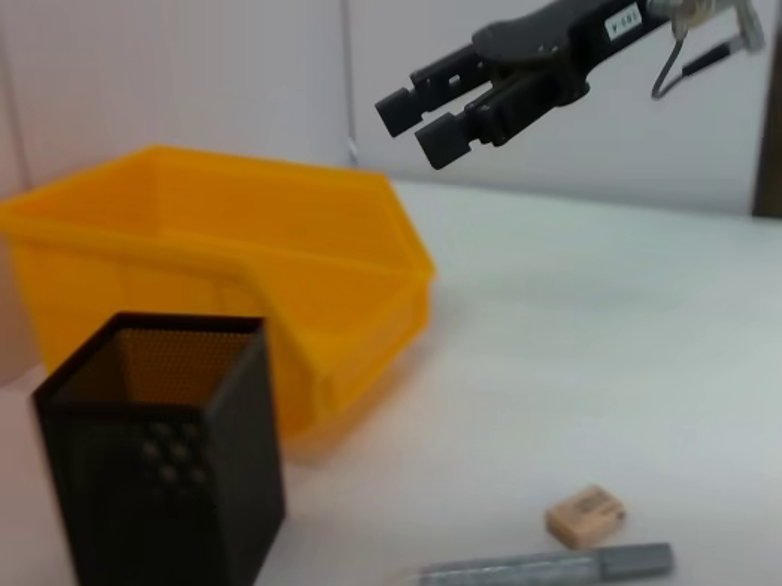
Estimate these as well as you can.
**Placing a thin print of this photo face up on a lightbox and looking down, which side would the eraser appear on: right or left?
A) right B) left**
A) right

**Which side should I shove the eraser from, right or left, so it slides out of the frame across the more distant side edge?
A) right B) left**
A) right

